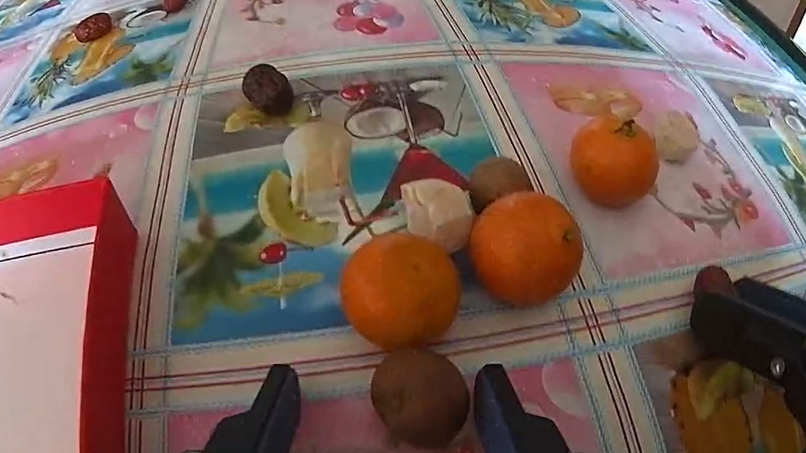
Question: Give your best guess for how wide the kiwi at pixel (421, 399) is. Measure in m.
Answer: approximately 0.025m

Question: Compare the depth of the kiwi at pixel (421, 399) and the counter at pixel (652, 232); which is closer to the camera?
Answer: the kiwi

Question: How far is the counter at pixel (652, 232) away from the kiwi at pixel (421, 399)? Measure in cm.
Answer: approximately 11.7cm

